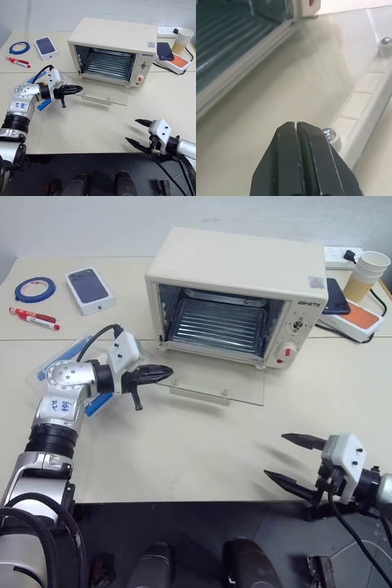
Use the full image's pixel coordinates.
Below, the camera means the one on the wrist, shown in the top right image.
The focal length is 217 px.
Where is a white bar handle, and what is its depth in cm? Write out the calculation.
Position in the image: (374, 89)
Edges: (351, 92), (384, 109)
Size in the image = sqrt((384 - 351)**2 + (109 - 92)**2) = 37 px
Real size ~ 2.6 cm
Distance from the camera = focal length * real size / size in the image = 217 * 2.6 / 37 = 15.2 cm
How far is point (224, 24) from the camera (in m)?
0.278
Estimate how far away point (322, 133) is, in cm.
8.0
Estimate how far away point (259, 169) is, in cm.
6.8
